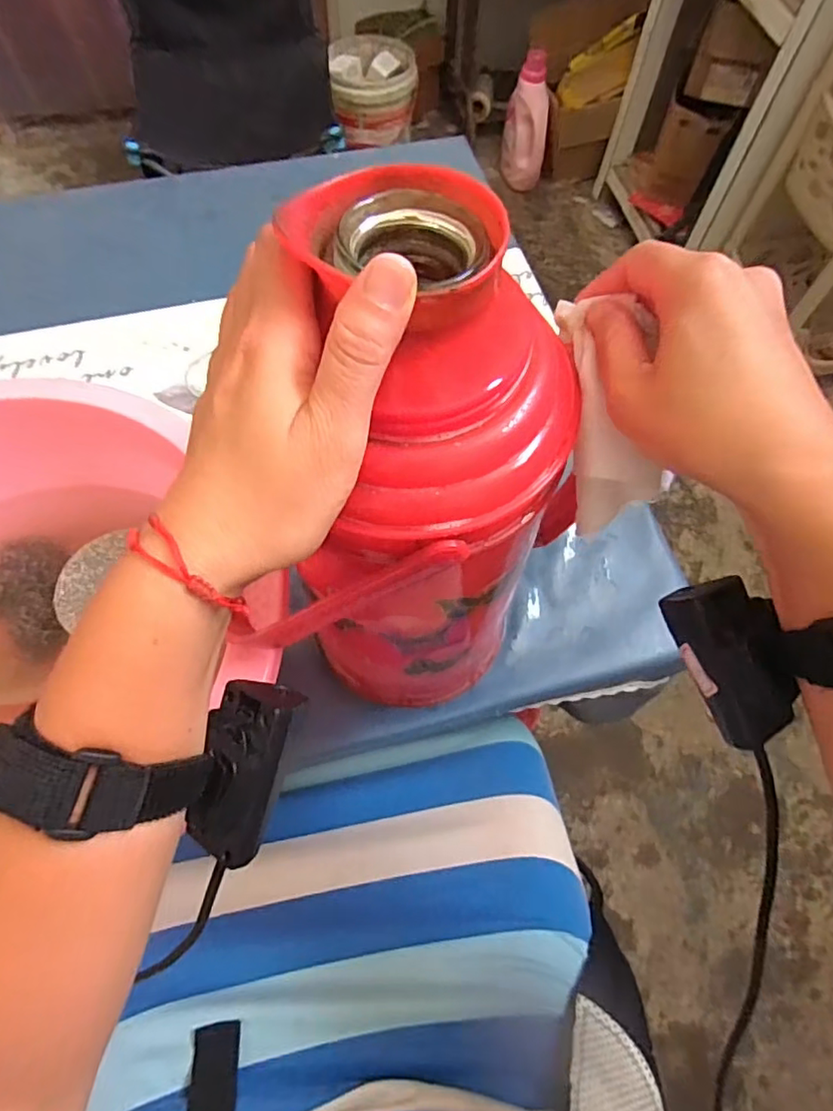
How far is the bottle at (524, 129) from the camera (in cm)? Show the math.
Edge pixels: (535, 48), (518, 192)
Real size ≈ 38.6 cm
Size in pixels = √((535 − 518)² + (192 − 48)²) = 145 px
Focal length ≈ 580 px
Depth = focal length × real size ÷ size in pixels = 580 × 38.6 ÷ 145 = 154.4 cm
